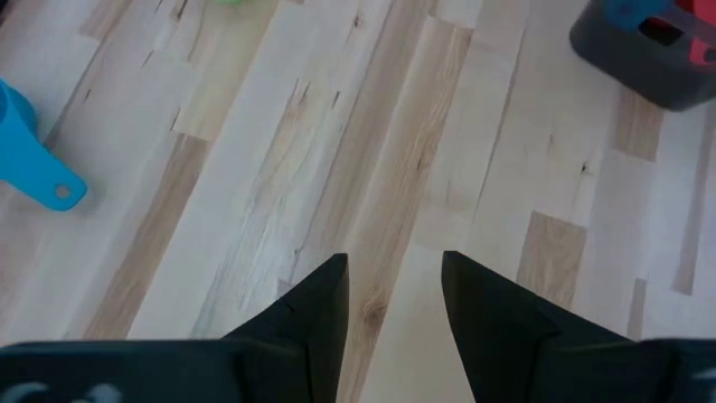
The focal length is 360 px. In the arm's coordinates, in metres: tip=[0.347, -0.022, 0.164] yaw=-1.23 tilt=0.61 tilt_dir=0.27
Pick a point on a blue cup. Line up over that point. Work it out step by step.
Blue cup: at (34, 171)
Going straight down, the gripper lands at: (366, 288)
Error right in the picture ≈ -0.239 m
Error up in the picture ≈ 0.082 m
Picture right, in the arm's axes = (cos(yaw), sin(yaw)) = (cos(-1.23), sin(-1.23)) = (0.334, -0.942)
Picture up, in the arm's axes = (-sin(yaw), cos(yaw)) = (0.942, 0.334)
Move = error right × picture right + error up × picture up = -0.239 × (0.334, -0.942) + 0.082 × (0.942, 0.334) = (-0.003, 0.253) m
Target = tip + move = (0.347, -0.022) + (-0.003, 0.253) = (0.344, 0.231) m
Length of the move = √((-0.003)² + 0.253²) = 0.253 m
Lined up before the move (within 0.02 m)? 0.253 ≥ 0.02, so no
